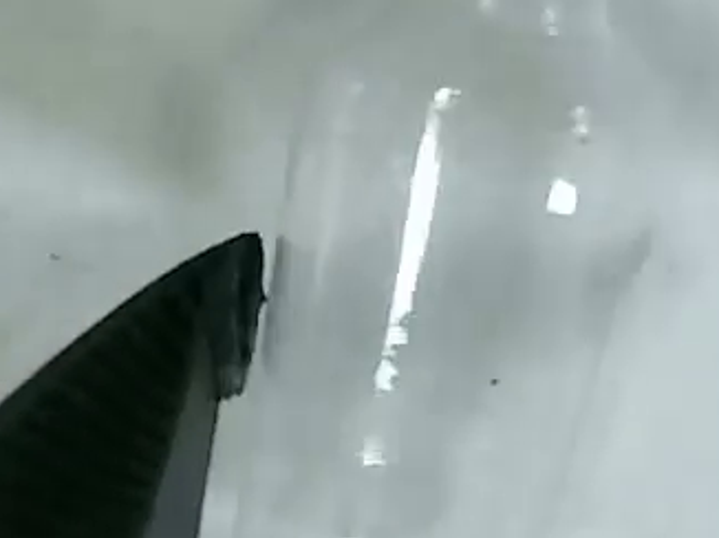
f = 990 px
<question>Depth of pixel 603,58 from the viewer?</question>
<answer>14.2 centimeters</answer>
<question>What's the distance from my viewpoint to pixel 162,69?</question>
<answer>14.0 centimeters</answer>
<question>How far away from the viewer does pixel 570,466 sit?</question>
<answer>17.2 centimeters</answer>
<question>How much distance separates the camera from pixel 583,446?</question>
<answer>17.0 centimeters</answer>
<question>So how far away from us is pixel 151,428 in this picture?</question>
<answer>10.3 centimeters</answer>
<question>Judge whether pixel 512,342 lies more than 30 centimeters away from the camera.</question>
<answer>no</answer>
